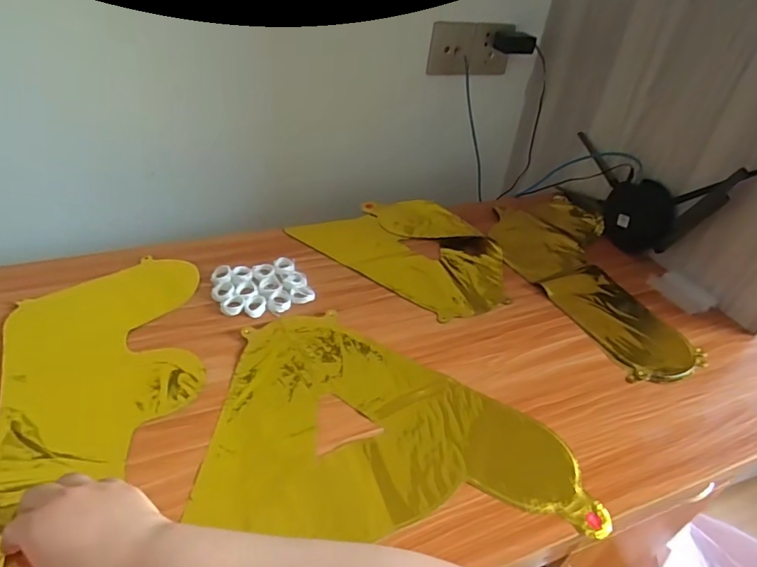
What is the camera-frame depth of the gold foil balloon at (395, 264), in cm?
76.6
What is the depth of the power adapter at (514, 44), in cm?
90.4
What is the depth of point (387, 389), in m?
0.497
